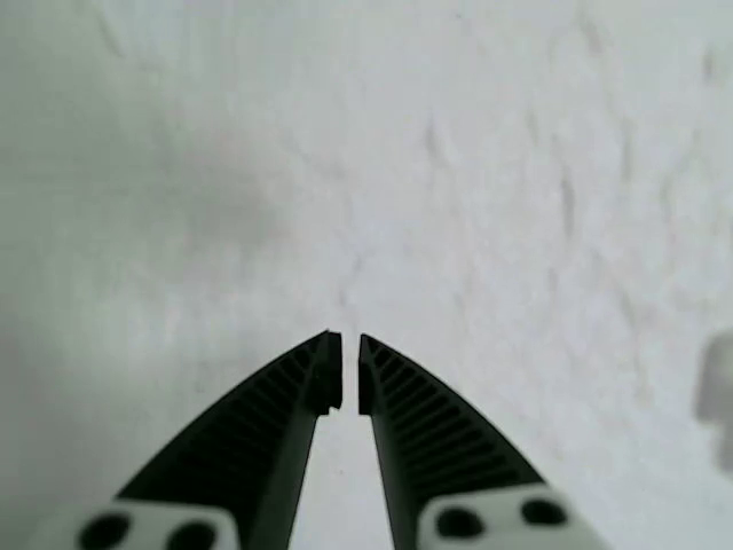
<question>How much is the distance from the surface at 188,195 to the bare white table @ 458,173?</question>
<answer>about 80 millimetres</answer>
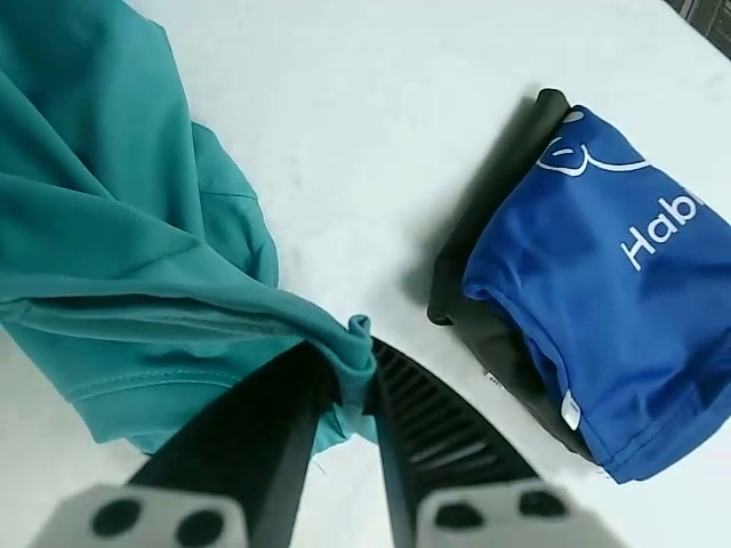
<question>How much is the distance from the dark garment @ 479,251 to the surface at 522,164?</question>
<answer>about 68 millimetres</answer>
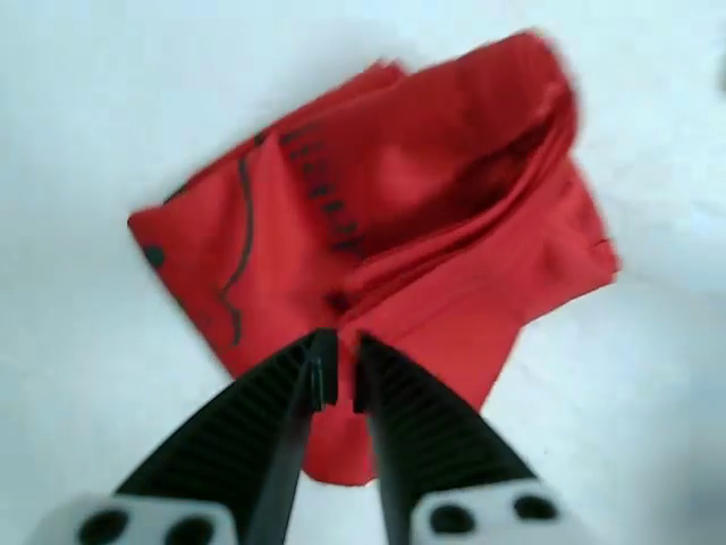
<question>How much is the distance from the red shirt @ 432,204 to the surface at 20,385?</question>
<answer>about 205 millimetres</answer>
